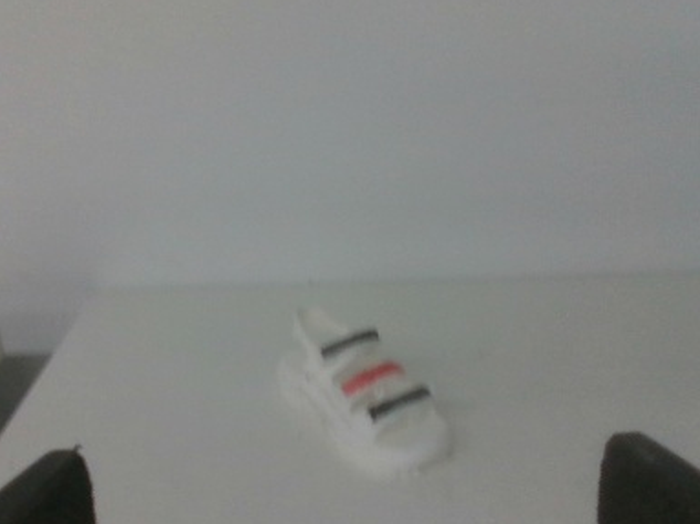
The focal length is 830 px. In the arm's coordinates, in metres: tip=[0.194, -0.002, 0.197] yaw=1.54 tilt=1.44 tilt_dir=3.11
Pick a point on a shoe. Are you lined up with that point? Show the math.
Shoe: at (364, 395)
Where the gripper would land if lowered vertically: below the image
Offset right in the image ≈ 0.016 m
Offset up in the image ≈ 0.264 m
Image right, in the arm's axes = (cos(yaw), sin(yaw)) = (cos(1.54), sin(1.54)) = (0.031, 1.000)
Image up, in the arm's axes = (-sin(yaw), cos(yaw)) = (-1.000, 0.031)
Move = offset right × image right + offset up × image up = 0.016 × (0.031, 1.000) + 0.264 × (-1.000, 0.031) = (-0.264, 0.024) m
Target = tip + move = (0.194, -0.002) + (-0.264, 0.024) = (-0.070, 0.022) m
Length of the move = √((-0.264)² + 0.024²) = 0.265 m
Lined up (within 0.02 m)? 0.265 ≥ 0.02, so no
